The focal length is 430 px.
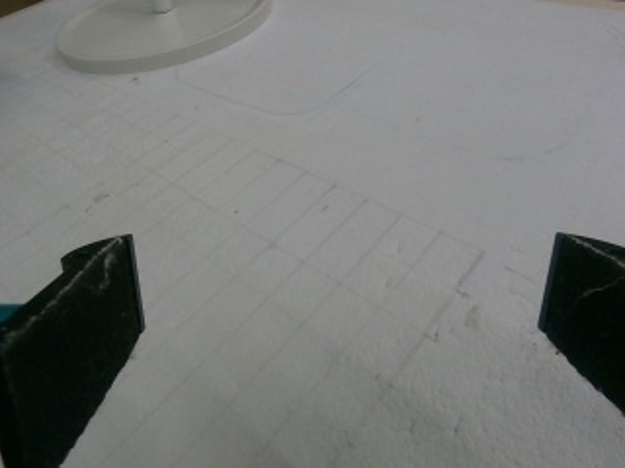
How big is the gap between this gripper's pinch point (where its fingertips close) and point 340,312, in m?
0.060

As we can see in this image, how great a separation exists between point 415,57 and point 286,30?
0.123m

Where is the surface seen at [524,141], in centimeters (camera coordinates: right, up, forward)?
(11.0, 4.9, 22.6)

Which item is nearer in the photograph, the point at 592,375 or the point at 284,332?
the point at 592,375

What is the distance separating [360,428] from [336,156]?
143 millimetres

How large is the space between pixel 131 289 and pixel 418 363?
10.6 cm

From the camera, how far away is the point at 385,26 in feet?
1.130

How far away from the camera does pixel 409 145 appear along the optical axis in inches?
9.22

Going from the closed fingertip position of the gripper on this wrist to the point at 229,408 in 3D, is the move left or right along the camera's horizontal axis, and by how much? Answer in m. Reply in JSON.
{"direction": "left", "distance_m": 0.033}

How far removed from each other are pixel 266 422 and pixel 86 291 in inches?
3.66

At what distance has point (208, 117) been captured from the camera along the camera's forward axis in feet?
0.911

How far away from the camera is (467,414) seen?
0.449 feet

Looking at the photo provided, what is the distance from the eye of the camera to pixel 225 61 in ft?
1.099

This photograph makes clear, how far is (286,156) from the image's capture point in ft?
0.785

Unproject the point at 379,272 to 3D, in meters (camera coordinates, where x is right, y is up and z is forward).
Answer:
(0.028, -0.016, 0.178)

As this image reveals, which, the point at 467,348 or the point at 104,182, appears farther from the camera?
the point at 104,182

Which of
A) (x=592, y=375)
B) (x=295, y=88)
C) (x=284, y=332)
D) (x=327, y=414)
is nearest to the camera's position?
(x=592, y=375)

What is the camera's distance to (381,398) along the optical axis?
0.469ft

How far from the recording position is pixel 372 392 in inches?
5.69

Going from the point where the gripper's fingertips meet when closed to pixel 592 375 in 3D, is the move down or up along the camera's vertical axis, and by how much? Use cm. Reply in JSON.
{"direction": "down", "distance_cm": 1.9}

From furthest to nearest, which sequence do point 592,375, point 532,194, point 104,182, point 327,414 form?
point 104,182, point 532,194, point 327,414, point 592,375

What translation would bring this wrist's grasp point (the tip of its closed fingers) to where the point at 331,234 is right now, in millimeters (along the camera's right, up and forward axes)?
(4, 6, 82)

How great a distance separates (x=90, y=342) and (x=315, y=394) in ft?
0.308

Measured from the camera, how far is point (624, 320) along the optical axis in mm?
70

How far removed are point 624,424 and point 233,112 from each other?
0.250 meters

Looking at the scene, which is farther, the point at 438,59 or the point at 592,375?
the point at 438,59

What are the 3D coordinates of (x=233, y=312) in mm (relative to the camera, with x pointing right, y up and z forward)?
(-32, -32, 172)
